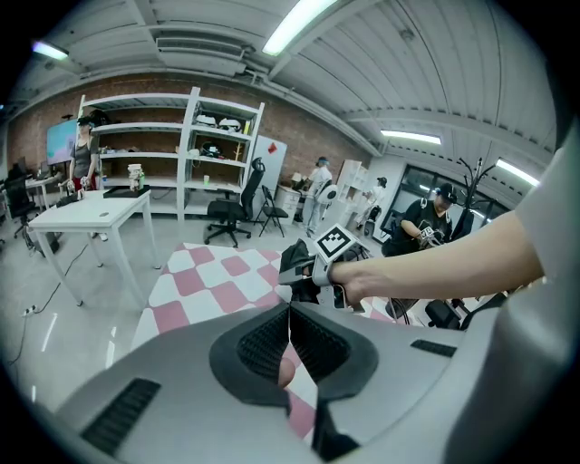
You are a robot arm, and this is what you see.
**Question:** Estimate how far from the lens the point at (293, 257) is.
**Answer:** 0.32 m

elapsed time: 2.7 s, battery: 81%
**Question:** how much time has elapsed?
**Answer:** 2.7 seconds have elapsed.

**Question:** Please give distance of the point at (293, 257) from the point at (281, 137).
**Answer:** 3.22 m

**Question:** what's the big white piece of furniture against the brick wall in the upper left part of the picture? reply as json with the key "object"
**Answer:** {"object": "shelving unit"}

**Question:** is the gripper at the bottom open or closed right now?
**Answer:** partly open

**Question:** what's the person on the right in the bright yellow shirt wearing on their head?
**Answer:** the person on the right is wearing a black shirt, not a yellow one, and has a dark cap on.

